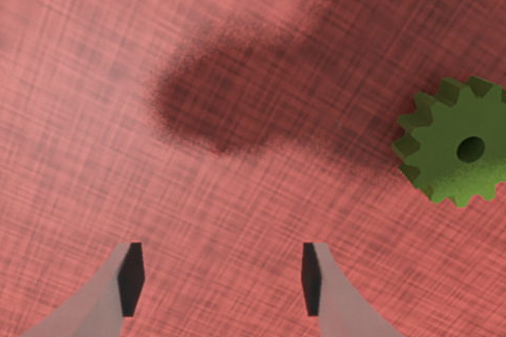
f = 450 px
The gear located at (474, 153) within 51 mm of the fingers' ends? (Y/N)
N

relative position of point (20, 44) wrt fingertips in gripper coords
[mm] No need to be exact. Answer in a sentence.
66 mm left, 45 mm up and 58 mm forward to get there.

